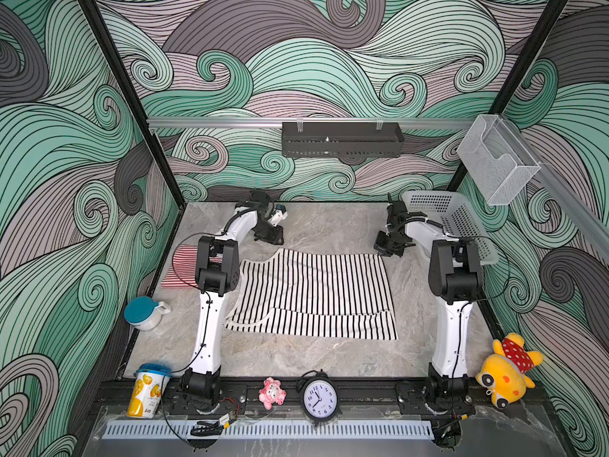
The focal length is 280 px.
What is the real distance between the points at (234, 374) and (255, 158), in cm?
76.3
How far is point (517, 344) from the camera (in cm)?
79.4
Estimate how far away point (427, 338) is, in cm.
86.0
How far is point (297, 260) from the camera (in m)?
1.04
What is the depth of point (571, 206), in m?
0.67
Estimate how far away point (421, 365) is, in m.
0.81
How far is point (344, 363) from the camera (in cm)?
81.4
